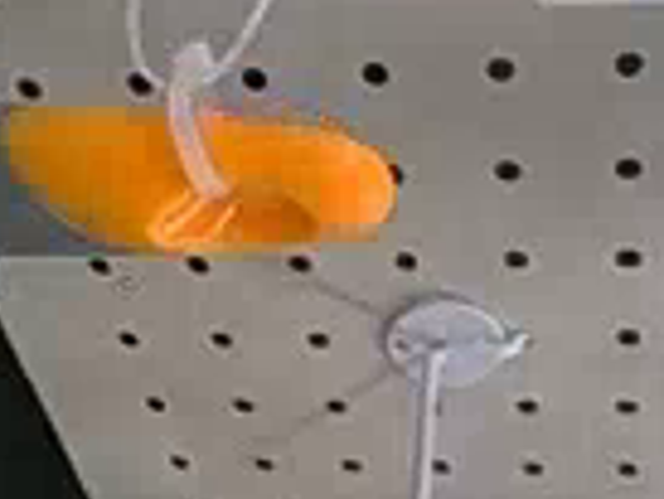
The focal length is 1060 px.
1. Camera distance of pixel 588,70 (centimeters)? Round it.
Looks like 23 cm.
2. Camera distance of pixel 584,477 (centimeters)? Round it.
Looks like 33 cm.
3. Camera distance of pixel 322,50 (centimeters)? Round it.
Looks like 24 cm.
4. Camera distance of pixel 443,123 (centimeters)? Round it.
Looks like 25 cm.
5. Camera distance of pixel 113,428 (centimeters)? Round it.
Looks like 35 cm.
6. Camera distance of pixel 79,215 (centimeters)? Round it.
Looks like 12 cm.
